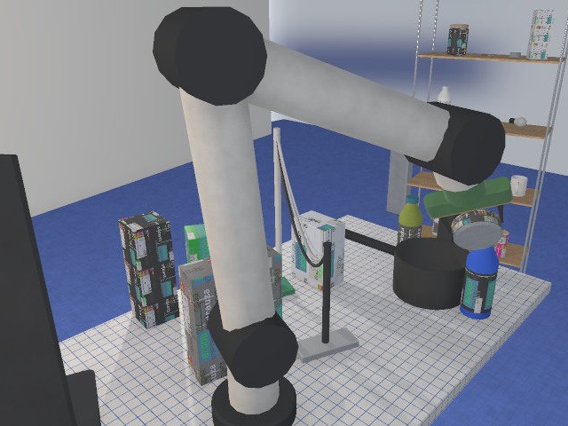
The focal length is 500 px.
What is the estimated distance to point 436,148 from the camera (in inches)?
26.45

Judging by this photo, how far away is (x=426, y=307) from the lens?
3.470 ft

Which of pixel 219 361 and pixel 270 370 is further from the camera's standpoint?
pixel 219 361

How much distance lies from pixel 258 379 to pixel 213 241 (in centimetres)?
21.4

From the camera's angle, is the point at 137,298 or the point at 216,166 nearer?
the point at 216,166

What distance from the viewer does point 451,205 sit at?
31.83 inches

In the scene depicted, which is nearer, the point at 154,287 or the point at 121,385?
the point at 121,385

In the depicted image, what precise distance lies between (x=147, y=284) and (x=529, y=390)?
1.75m

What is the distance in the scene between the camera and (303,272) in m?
1.17

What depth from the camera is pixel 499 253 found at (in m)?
2.40

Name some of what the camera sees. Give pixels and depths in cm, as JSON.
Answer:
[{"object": "bottle", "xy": [479, 283], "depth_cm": 98.9}, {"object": "box", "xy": [318, 235], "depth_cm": 109.5}, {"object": "can", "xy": [477, 230], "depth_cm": 85.1}]

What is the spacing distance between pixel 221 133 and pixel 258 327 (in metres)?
0.27

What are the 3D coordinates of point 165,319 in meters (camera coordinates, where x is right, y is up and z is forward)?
(-0.242, -0.217, 1.031)

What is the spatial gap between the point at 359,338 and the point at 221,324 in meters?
0.35

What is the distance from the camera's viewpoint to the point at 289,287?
1.13m

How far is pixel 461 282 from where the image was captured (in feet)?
3.43

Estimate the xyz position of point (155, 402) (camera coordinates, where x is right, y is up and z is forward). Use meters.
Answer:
(-0.209, -0.310, 0.824)

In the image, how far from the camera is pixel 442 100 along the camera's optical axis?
7.816 feet
